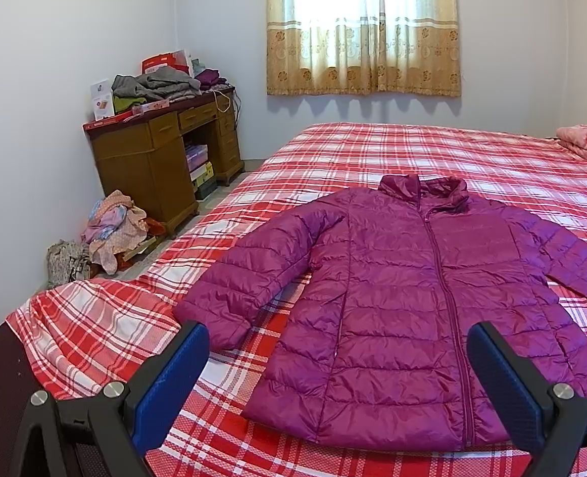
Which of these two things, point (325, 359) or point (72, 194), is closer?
point (325, 359)

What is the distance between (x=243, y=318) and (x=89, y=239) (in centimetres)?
169.7

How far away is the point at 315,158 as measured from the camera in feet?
3.497

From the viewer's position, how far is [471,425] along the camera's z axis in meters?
0.242

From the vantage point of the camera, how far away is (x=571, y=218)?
1.795 ft

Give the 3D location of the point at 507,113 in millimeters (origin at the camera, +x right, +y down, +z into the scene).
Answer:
(1658, -999, 1881)

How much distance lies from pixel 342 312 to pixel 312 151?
841mm

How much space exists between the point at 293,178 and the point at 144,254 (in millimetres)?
1269

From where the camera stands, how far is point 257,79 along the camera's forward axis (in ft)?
7.770

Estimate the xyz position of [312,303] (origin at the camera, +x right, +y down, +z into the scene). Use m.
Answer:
(0.025, 0.089, 0.416)

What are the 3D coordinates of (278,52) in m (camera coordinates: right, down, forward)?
(-0.167, -1.467, 2.157)

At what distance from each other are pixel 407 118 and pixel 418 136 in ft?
3.736

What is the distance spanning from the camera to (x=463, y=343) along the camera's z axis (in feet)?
1.079

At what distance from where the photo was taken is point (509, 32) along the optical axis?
5.055ft

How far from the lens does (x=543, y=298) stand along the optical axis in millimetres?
346

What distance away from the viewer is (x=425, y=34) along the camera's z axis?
70.20 inches

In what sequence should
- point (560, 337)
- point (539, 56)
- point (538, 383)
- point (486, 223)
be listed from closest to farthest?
point (538, 383), point (560, 337), point (486, 223), point (539, 56)

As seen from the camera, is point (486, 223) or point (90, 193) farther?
point (90, 193)

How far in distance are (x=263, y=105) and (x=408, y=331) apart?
2.492 m

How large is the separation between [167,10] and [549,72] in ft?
10.762

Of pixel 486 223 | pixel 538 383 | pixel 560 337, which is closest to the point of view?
pixel 538 383

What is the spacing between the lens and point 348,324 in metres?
0.386
